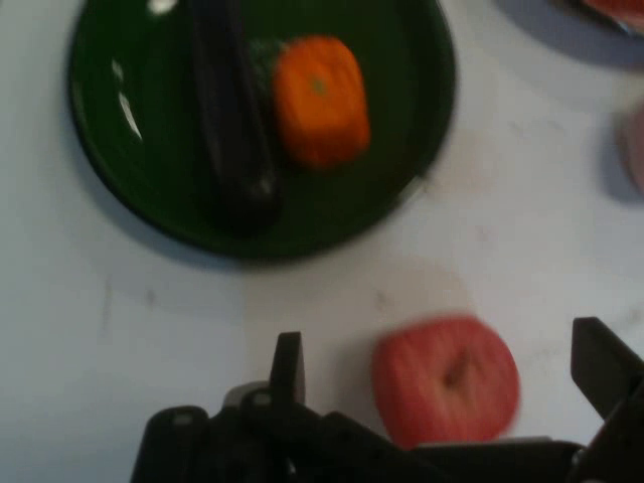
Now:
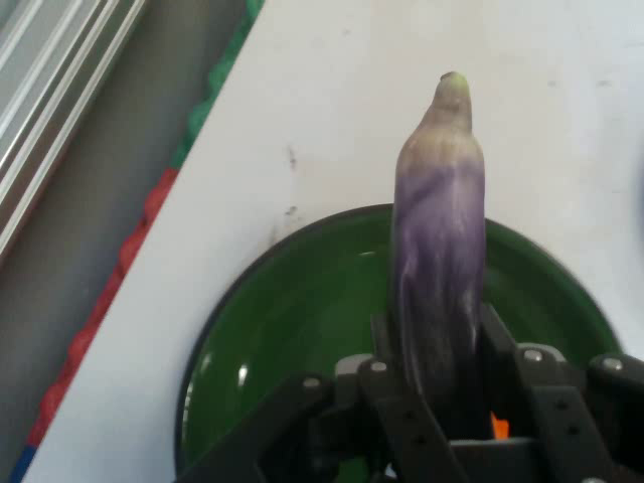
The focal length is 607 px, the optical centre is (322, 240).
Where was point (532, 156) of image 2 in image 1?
out of view
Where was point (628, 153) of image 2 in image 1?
out of view
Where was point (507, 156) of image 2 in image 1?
out of view
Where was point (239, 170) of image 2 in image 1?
out of view
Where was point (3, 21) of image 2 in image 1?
out of view
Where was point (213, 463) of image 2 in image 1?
on the gripper
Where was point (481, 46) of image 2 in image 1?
out of view
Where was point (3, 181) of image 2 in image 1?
out of view
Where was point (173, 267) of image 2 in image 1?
out of view
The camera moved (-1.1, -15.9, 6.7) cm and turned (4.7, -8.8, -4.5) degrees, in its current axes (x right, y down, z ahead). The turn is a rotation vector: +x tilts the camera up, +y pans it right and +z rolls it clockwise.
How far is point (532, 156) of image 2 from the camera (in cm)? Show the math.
In image 1: out of view, so can't triangulate
Estimated depth ≈ 35.8 cm
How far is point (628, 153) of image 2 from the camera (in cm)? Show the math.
In image 1: out of view, so can't triangulate
Estimated depth ≈ 35.6 cm
